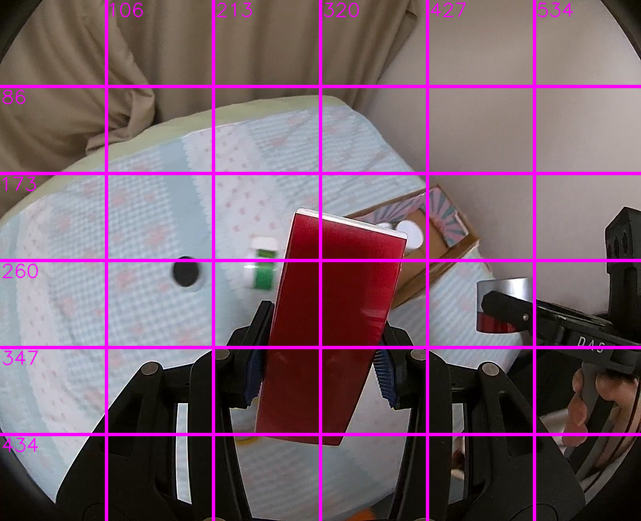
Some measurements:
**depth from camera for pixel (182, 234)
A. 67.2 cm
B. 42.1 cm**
B.

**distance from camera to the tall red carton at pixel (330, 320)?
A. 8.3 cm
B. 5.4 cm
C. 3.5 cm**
A.

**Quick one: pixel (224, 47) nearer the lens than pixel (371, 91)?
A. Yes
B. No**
A.

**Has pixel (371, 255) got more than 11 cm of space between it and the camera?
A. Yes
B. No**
B.

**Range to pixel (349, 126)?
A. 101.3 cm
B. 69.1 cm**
B.

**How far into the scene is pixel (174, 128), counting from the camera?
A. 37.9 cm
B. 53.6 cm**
B.

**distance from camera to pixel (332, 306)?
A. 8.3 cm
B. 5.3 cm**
A.

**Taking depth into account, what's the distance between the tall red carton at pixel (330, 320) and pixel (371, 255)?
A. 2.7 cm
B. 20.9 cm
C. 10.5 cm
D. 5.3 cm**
A.

